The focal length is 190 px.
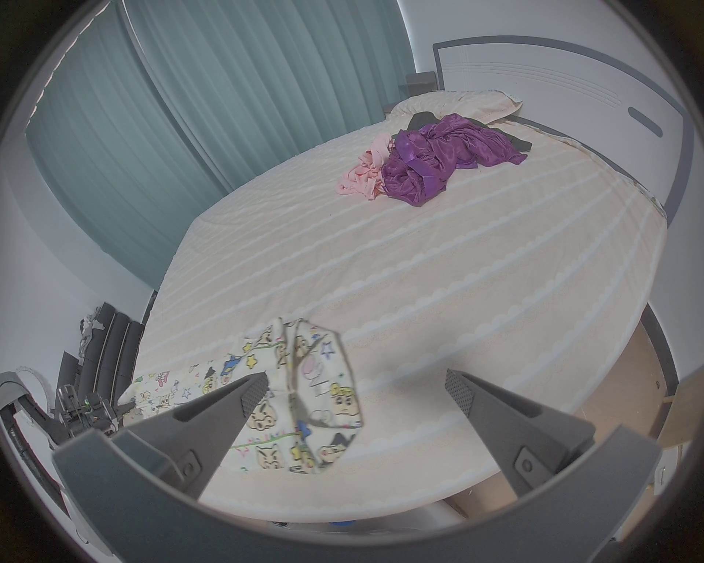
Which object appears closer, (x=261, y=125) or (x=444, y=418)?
(x=444, y=418)

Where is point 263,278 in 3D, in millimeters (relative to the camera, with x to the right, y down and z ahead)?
(-205, -10, 418)

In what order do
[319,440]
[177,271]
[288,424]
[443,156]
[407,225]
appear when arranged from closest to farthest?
[319,440] → [288,424] → [407,225] → [443,156] → [177,271]

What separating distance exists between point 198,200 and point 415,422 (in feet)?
6.330

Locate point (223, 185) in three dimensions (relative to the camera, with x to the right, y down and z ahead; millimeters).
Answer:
(-1015, -767, 1227)

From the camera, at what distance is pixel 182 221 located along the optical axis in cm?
132.2

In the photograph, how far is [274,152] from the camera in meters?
1.208

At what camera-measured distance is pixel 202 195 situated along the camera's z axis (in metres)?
1.238

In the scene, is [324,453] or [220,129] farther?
[220,129]

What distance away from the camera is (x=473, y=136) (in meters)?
0.388

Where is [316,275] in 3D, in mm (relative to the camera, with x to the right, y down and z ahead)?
(-69, -13, 367)

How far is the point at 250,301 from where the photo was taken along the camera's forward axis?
388 mm

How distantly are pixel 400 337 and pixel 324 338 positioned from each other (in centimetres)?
11.4

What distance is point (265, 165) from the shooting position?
1.257 m

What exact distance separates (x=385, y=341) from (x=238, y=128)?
1.623m

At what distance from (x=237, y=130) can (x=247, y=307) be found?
141.5cm

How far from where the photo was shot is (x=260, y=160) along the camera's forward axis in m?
1.215

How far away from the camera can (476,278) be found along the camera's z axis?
0.260 m

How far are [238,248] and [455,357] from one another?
24.68 inches

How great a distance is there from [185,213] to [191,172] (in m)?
0.391

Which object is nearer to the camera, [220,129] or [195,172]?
[220,129]

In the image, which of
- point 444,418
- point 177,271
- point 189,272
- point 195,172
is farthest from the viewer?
point 195,172

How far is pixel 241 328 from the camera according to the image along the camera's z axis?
1.160ft
